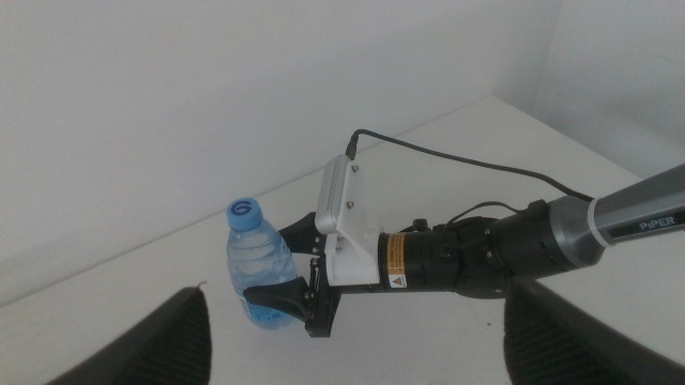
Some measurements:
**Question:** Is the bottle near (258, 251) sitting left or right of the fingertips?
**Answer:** left

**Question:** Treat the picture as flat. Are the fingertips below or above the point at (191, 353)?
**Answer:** above

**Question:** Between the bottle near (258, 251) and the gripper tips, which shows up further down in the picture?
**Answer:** the gripper tips

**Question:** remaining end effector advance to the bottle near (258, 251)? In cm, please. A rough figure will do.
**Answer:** 30

